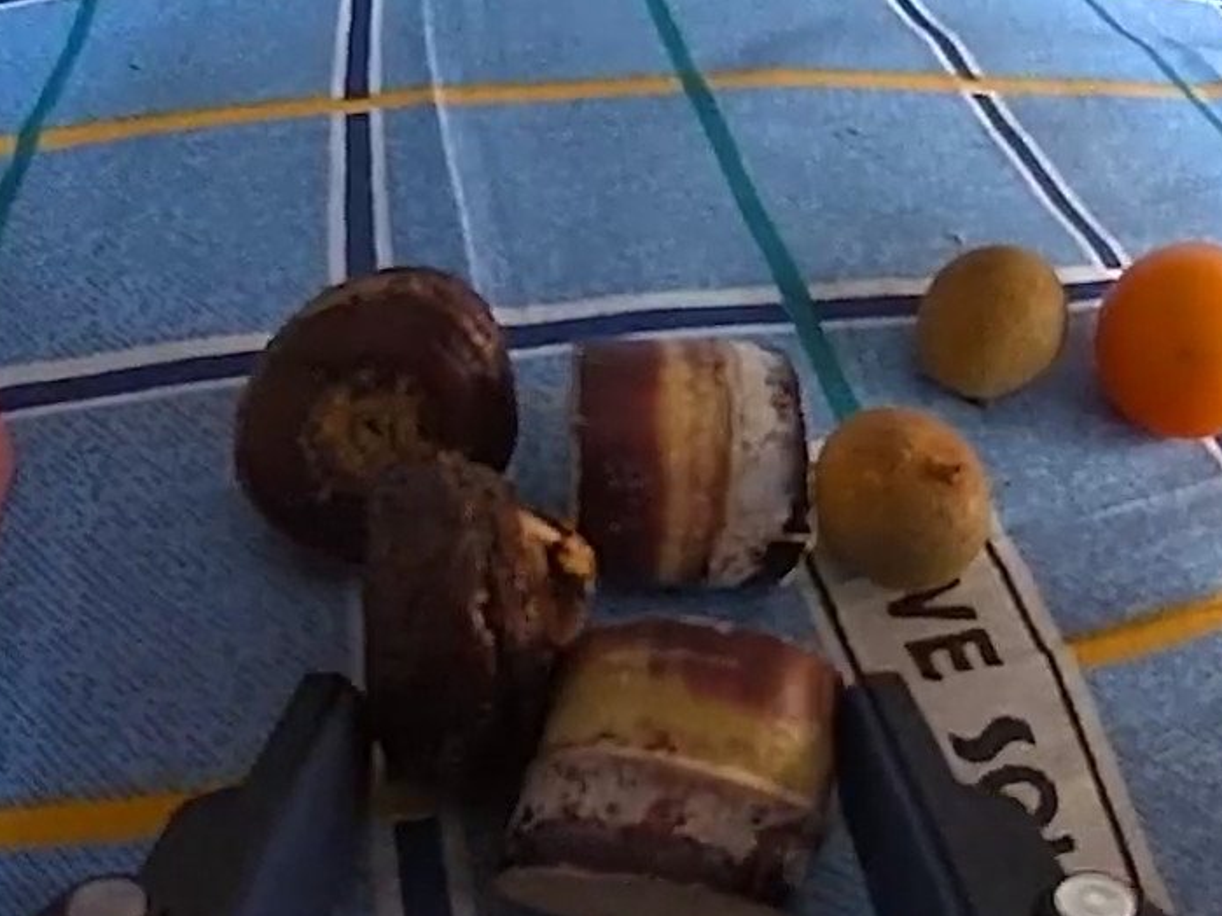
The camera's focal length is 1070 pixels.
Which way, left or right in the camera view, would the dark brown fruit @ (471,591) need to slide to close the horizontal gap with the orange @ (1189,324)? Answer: right
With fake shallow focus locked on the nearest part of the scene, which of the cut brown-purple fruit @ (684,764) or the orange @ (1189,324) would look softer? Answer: the orange
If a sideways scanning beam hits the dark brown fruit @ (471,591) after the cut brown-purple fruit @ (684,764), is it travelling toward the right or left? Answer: left
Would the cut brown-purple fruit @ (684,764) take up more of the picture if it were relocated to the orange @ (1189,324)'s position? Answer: no
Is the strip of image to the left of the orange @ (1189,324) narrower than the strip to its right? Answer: no
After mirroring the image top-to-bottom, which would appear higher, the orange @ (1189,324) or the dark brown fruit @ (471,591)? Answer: the dark brown fruit
